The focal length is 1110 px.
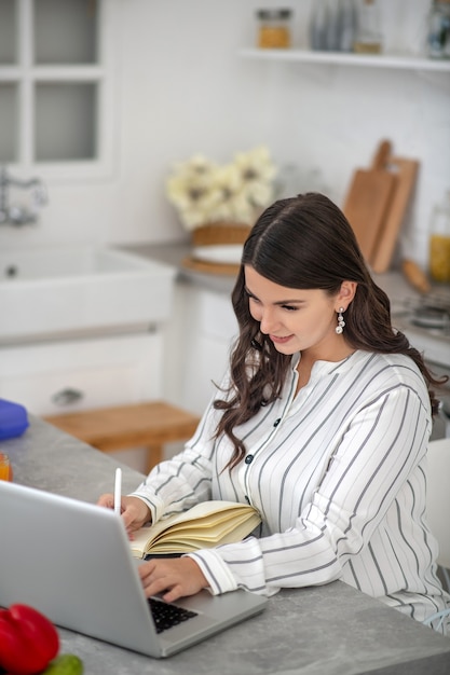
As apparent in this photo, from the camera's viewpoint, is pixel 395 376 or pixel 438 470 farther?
pixel 438 470

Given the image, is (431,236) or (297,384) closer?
(297,384)

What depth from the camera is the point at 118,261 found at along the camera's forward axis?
13.2 ft

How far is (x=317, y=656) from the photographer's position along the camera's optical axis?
148cm

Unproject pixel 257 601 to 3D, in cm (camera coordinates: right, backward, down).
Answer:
(5, -161, 38)

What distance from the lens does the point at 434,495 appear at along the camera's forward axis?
2.17 m

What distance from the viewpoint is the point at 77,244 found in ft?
13.6

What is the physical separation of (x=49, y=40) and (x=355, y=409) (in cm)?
262

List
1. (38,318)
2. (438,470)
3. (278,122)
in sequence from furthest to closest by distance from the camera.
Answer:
(278,122), (38,318), (438,470)

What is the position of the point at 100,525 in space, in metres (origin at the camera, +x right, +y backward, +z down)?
(-0.15, -1.39, 0.24)

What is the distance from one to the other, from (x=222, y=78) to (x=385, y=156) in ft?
2.68

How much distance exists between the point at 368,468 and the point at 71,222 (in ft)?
8.59

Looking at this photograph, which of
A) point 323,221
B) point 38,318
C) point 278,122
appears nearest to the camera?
point 323,221

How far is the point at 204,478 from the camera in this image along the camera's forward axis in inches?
81.3

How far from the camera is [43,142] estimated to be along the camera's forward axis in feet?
13.4

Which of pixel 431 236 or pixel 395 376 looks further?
pixel 431 236

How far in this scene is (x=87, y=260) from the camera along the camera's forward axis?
414cm

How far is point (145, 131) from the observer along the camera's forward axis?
13.8 ft

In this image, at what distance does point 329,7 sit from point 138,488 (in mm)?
2378

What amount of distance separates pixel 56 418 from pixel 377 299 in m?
1.97

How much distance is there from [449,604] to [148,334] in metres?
2.13

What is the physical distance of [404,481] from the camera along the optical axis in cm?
178

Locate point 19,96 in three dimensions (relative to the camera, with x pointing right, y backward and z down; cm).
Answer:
(-73, -394, -85)
